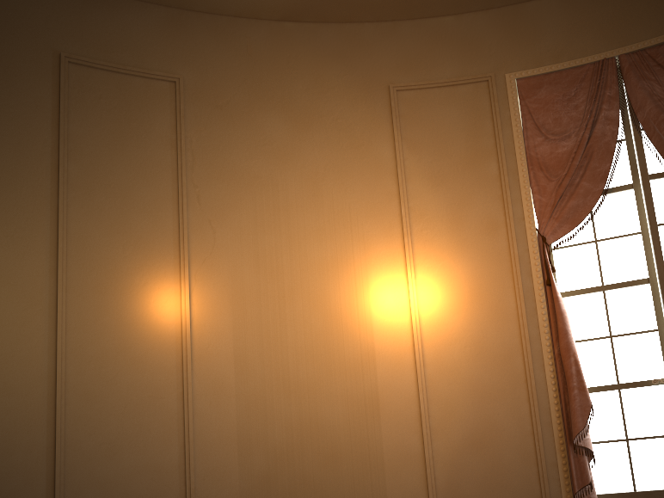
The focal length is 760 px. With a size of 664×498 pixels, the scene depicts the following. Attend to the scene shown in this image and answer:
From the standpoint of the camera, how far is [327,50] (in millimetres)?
5182

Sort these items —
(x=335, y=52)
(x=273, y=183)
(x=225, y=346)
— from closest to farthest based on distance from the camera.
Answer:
1. (x=225, y=346)
2. (x=273, y=183)
3. (x=335, y=52)

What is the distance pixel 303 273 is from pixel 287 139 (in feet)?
2.92

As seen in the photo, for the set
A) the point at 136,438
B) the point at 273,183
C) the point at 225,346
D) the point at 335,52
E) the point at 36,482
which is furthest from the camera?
the point at 335,52

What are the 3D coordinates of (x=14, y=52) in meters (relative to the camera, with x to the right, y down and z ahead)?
(-1.74, -1.08, 4.41)

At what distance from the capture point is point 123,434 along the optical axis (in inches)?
162

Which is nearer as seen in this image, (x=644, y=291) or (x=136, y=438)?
(x=136, y=438)

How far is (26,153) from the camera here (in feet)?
14.1

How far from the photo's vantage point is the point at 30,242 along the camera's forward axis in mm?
4159

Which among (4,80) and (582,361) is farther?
(582,361)

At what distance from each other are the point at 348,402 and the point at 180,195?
62.5 inches

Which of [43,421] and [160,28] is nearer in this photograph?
[43,421]

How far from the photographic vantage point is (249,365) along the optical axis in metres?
4.47

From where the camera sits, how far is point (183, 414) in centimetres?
428

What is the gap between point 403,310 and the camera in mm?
4686

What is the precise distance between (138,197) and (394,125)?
1.68 m

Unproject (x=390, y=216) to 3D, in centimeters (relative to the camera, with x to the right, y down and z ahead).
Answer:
(38, -21, 486)

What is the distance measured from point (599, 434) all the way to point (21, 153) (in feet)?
12.1

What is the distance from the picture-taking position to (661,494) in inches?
167

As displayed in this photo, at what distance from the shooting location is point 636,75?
4695 mm

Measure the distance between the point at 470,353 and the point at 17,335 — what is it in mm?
2514

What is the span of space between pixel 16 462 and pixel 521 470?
2.71m

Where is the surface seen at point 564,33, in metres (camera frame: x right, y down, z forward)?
(1.52, -1.41, 4.96)
